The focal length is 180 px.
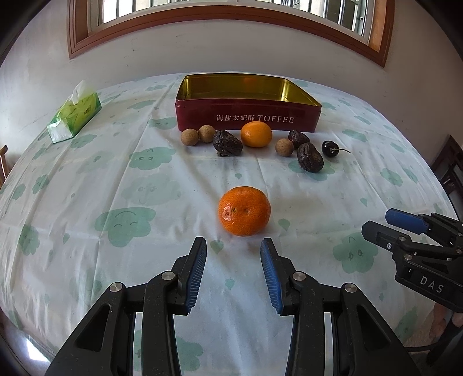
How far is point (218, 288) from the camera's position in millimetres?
122

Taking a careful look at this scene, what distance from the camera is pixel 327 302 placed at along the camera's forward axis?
62mm

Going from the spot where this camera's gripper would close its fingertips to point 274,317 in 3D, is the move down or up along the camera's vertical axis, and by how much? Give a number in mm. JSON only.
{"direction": "down", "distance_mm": 56}

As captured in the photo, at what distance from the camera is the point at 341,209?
0.579ft

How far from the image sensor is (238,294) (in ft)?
0.392

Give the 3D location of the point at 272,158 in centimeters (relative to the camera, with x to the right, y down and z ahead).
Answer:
(5.1, -4.9, 22.2)

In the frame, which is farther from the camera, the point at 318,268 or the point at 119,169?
the point at 119,169

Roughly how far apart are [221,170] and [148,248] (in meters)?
0.116

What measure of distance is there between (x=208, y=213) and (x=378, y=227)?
0.159m

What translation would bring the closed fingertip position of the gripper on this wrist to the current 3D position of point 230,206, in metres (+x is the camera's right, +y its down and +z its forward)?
(-0.002, -0.027, 0.005)

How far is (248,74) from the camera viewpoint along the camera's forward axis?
337 millimetres

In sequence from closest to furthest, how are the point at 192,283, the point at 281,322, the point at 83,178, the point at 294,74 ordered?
the point at 192,283 → the point at 281,322 → the point at 83,178 → the point at 294,74

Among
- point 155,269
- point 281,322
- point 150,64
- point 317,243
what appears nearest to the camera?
point 281,322

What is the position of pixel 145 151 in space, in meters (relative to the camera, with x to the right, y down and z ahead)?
(-0.120, -0.061, 0.219)

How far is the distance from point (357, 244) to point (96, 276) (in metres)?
0.257

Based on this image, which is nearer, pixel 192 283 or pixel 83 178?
pixel 192 283

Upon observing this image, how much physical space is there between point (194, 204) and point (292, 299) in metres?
0.128

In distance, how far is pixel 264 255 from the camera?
10.7 cm

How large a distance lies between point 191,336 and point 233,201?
0.361 ft

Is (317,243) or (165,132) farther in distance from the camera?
(165,132)

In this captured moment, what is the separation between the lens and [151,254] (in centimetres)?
13.4

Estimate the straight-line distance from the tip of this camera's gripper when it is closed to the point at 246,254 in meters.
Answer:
0.021

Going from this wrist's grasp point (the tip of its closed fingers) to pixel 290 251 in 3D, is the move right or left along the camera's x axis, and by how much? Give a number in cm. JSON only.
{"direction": "right", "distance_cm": 5.0}

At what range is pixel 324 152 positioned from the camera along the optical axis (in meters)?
0.233

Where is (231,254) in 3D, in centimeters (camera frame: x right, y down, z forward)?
(-0.2, 4.8, 14.1)

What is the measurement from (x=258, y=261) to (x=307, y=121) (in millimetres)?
236

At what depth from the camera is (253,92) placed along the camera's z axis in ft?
1.222
